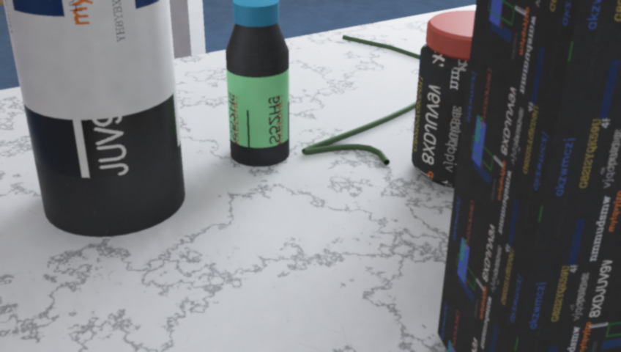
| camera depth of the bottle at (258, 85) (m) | 0.482 |
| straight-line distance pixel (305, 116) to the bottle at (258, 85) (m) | 0.110 |
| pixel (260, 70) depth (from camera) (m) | 0.477 |
